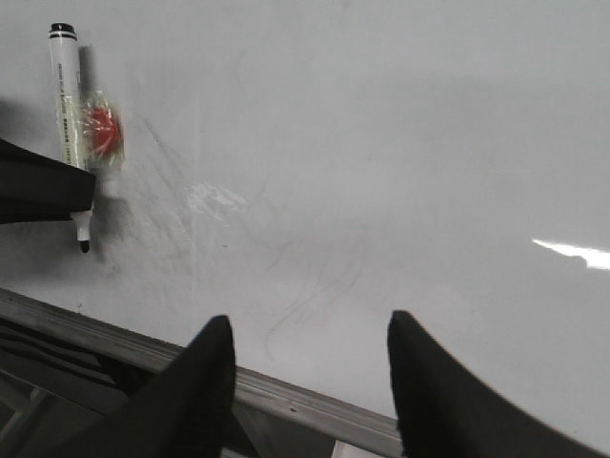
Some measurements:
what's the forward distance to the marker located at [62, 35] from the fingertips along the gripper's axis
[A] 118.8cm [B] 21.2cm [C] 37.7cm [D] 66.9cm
B
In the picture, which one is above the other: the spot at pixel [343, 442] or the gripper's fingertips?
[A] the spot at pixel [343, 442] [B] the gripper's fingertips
B
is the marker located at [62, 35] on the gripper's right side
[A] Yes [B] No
B
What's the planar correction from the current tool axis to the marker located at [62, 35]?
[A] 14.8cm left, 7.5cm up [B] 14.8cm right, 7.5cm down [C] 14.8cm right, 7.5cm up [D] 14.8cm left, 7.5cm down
A
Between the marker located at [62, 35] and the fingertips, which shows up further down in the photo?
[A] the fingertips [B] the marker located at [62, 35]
A
